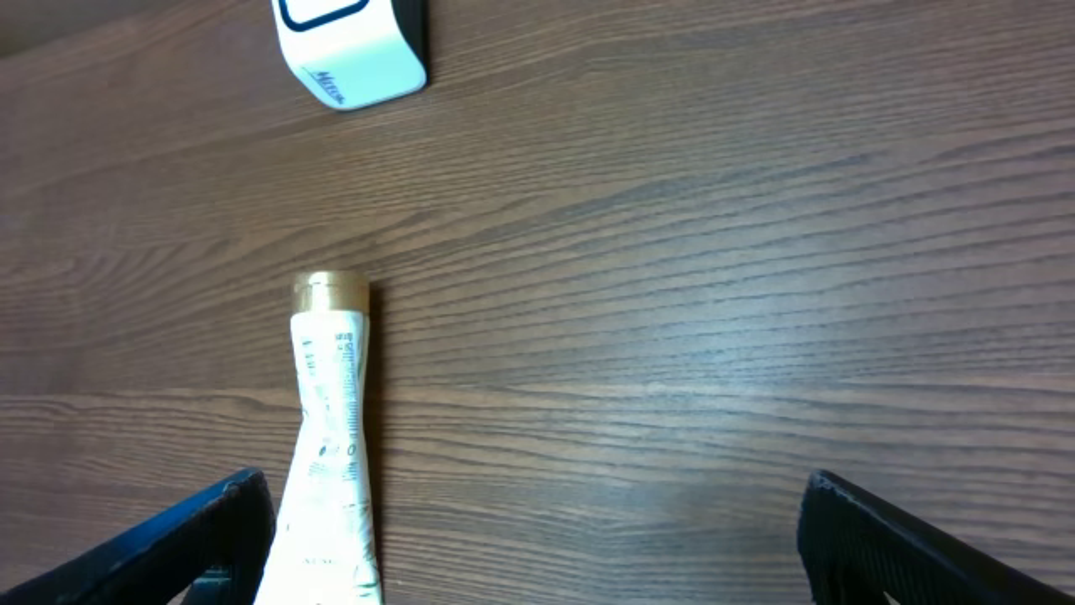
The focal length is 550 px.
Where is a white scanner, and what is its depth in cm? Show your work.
Pixel: (353, 41)
Opposite edges: (284, 55), (424, 55)
Size in the image = 424 − 284 = 140 px
Real size ≈ 9.4 cm
Depth = focal length × real size / size in the image = 550 × 9.4 / 140 = 36.9 cm
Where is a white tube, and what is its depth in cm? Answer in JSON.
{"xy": [323, 555], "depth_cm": 31.0}
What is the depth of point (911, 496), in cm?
25.3
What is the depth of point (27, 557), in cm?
43.5
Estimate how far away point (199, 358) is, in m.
0.418
